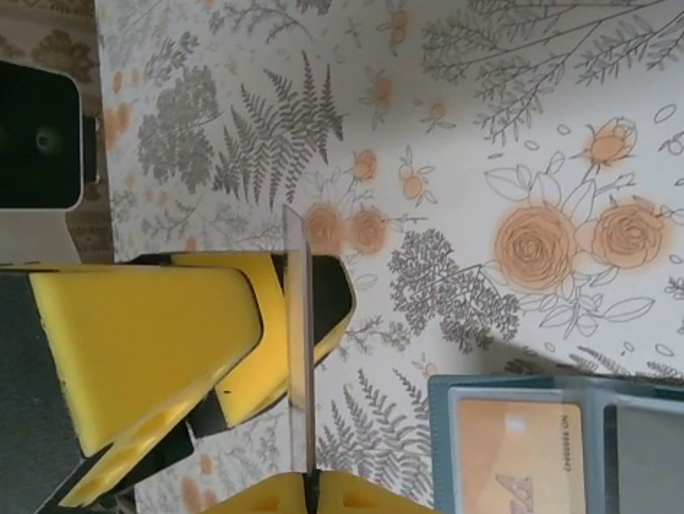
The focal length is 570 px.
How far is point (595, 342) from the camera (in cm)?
24.7
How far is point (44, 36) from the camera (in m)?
0.65
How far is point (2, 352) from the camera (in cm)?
10.6
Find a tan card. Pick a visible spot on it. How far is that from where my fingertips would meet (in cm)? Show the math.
Where the fingertips would meet: pixel (310, 501), depth ≈ 9.3 cm
Tan card: pixel (522, 478), depth ≈ 25.7 cm
Ahead = object depth - fingertip depth = 25.7 - 9.3 = 16.4 cm
Right of the fingertips ≈ 9.9 cm
Down from the fingertips ≈ 5.2 cm
Distance = √(ahead² + right² + down²) = √(16.4² + 9.9² + 5.2²) = 19.8 cm
